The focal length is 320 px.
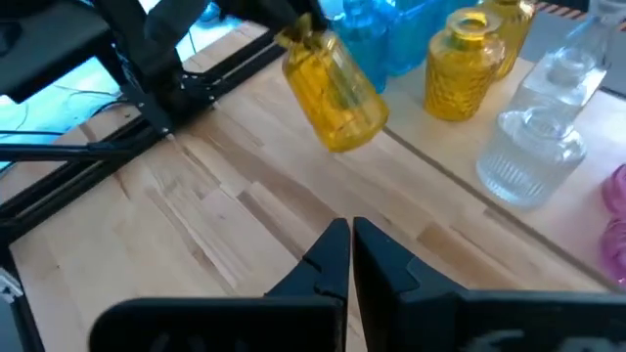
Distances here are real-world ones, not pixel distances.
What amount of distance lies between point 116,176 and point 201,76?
0.258 metres

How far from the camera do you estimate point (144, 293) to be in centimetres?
44.2

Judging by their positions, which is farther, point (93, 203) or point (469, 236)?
point (93, 203)

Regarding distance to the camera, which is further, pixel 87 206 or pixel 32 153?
pixel 87 206

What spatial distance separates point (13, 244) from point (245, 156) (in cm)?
40.9

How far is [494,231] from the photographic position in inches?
16.67

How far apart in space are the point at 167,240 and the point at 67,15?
74.9 cm

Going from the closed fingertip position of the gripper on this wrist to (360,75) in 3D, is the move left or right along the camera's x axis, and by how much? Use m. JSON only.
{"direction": "right", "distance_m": 0.024}

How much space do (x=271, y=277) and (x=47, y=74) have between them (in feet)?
2.428

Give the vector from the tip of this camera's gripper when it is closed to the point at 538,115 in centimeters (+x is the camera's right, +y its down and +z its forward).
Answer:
(16.2, -6.6, 13.8)

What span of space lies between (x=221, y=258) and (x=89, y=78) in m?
0.650

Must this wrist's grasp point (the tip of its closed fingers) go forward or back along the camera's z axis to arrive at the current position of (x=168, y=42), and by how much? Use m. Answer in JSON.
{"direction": "forward", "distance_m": 0.085}

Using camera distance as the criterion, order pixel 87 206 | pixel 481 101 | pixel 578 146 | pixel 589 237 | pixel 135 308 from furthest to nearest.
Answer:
pixel 87 206, pixel 481 101, pixel 589 237, pixel 578 146, pixel 135 308

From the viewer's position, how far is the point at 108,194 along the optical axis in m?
0.554

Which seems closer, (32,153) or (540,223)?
(540,223)

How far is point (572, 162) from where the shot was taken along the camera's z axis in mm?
233

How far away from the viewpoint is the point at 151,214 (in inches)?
20.35

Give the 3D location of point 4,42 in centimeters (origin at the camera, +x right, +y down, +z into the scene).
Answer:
(-76.2, -32.3, 76.5)

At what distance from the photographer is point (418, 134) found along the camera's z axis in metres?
0.348

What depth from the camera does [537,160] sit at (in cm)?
24.1

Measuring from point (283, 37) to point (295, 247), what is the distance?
0.291 m

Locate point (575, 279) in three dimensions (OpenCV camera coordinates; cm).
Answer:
(30.9, 12.4, 37.8)

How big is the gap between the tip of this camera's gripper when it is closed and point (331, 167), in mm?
411

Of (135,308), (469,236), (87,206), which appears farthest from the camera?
(87,206)

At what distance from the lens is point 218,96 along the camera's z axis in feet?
2.141

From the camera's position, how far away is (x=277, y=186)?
0.514 metres

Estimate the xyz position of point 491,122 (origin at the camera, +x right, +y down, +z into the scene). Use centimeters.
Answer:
(18.8, -5.8, 34.3)
